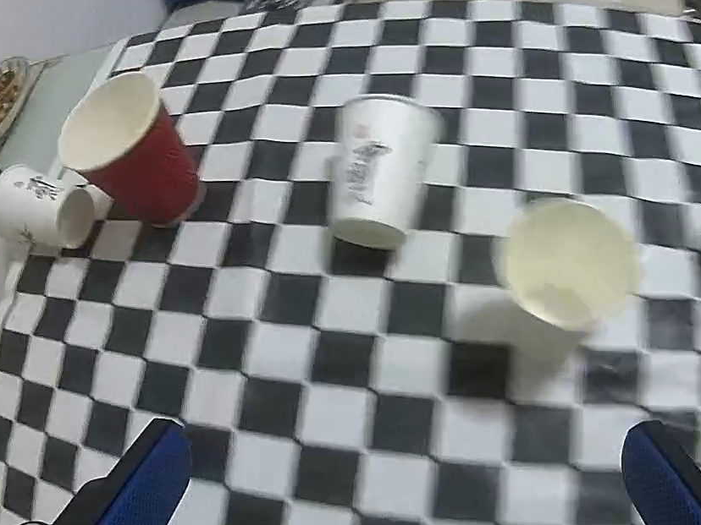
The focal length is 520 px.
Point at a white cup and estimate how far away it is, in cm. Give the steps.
Location: (388, 134)
Edges: (336, 166), (424, 176)
Size in the image = √((424 - 336)² + (176 - 166)²) = 89 px
Actual size ≈ 5.8 cm
Depth = focal length · actual size / size in the image = 520 · 5.8 / 89 = 33.9 cm
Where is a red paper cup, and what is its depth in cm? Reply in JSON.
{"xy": [119, 138], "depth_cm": 32.4}
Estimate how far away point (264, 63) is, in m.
0.464
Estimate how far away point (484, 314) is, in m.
0.339
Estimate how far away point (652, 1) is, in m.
0.876
